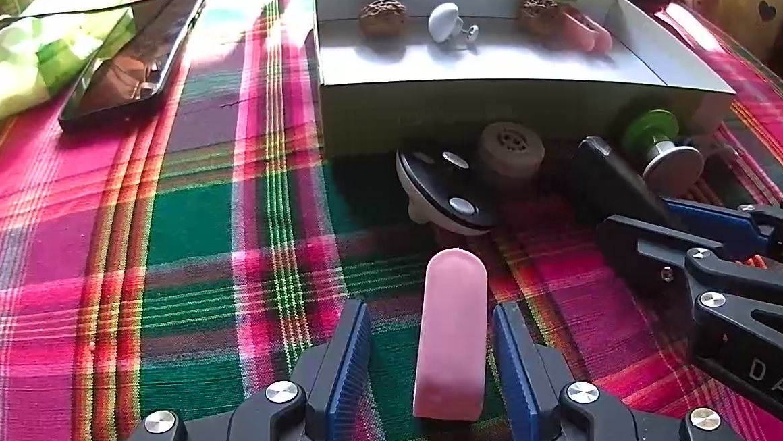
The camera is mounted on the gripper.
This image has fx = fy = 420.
[request] Estimate, in the real 3D scene, the distance from the shiny black phone near <125, 78> to the pink case near <451, 356>.
[reply] 24 centimeters
